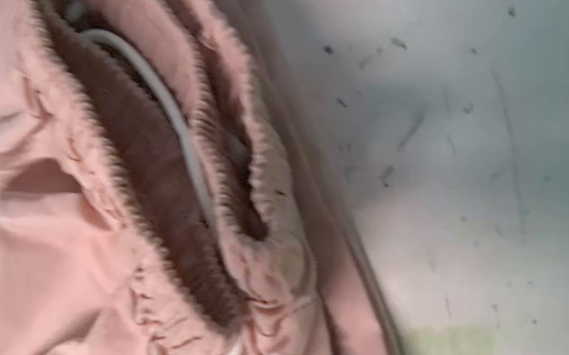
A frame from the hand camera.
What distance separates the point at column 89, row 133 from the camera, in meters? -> 0.149 meters
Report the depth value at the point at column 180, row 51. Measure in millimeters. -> 169 millimeters
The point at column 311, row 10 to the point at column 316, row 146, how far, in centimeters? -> 4.9 centimeters
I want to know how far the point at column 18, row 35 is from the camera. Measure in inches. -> 6.3 inches
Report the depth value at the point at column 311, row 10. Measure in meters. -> 0.192 meters
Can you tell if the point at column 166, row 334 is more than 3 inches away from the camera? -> yes
